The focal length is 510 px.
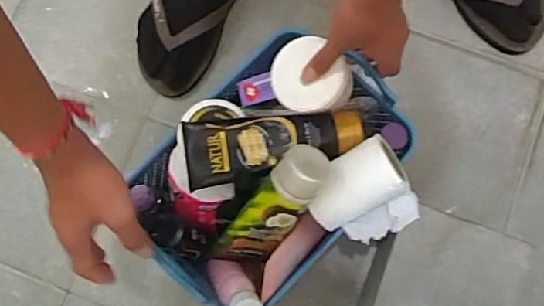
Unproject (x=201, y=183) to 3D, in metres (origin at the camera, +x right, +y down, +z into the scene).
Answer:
(-0.075, 0.032, 0.545)

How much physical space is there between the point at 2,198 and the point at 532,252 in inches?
26.28

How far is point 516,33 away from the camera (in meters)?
0.690

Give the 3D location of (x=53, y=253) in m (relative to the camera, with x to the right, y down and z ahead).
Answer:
(-0.290, 0.133, 0.684)

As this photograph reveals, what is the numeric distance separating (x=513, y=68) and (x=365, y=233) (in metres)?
0.357

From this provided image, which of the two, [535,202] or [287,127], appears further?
[535,202]

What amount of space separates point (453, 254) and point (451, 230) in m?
0.026

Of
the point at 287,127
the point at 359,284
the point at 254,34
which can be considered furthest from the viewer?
the point at 254,34

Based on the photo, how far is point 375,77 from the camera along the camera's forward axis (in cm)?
56.3

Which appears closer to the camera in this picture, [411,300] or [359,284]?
[411,300]

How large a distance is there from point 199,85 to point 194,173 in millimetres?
214

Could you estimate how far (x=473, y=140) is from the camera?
69.5cm

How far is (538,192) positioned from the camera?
67.8cm

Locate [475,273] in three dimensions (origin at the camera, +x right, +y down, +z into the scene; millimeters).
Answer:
(221, 131, 559)

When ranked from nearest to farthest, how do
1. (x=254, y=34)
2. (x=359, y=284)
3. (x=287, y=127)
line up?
(x=287, y=127)
(x=359, y=284)
(x=254, y=34)

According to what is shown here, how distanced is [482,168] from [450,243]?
0.167 m

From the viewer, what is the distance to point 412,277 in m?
0.559

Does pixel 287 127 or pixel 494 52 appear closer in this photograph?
pixel 287 127

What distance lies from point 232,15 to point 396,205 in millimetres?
376

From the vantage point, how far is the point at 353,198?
0.519 meters

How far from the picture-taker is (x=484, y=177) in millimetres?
684

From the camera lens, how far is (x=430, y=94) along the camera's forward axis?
2.313 ft

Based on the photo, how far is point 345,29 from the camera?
1.515ft
